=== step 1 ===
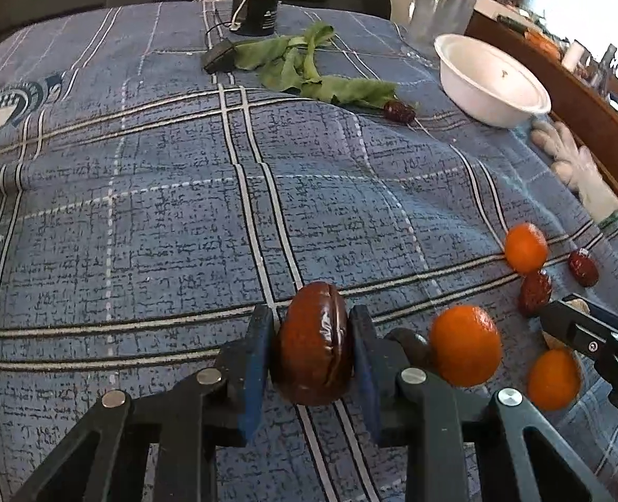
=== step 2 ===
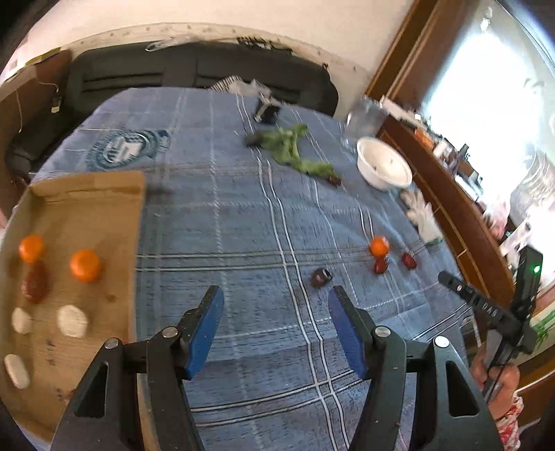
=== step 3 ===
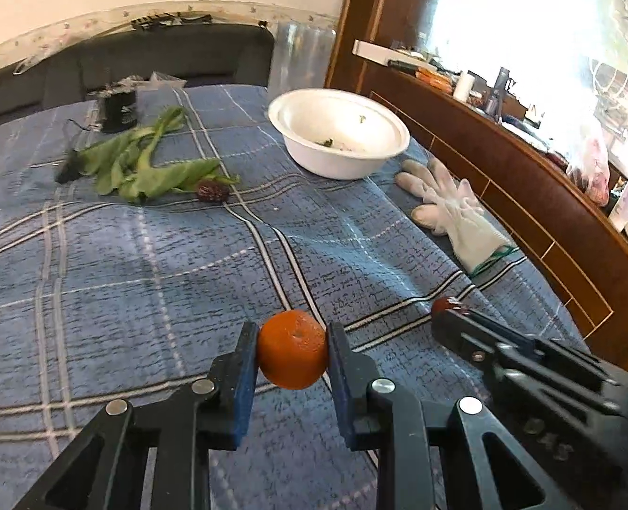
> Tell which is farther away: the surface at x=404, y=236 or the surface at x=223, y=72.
I'd go with the surface at x=223, y=72.
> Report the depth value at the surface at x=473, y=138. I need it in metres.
0.549 meters or so.
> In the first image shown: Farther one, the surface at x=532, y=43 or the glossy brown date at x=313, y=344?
The surface at x=532, y=43 lies farther out.
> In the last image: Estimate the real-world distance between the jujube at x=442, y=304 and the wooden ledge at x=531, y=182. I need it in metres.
Looks like 0.494 meters.
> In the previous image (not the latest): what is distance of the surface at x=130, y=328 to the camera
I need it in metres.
0.121 meters, roughly.
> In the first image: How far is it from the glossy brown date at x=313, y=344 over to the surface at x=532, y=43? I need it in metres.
It's about 0.911 meters.
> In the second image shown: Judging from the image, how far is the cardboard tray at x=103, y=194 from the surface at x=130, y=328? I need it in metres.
Roughly 0.181 meters in a straight line.
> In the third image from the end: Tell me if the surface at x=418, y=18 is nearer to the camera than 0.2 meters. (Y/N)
N
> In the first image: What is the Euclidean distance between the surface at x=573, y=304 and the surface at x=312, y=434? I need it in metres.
roughly 0.154 meters
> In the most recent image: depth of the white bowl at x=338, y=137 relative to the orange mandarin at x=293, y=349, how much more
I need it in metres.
by 0.231 meters
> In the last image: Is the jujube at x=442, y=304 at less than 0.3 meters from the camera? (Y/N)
Y
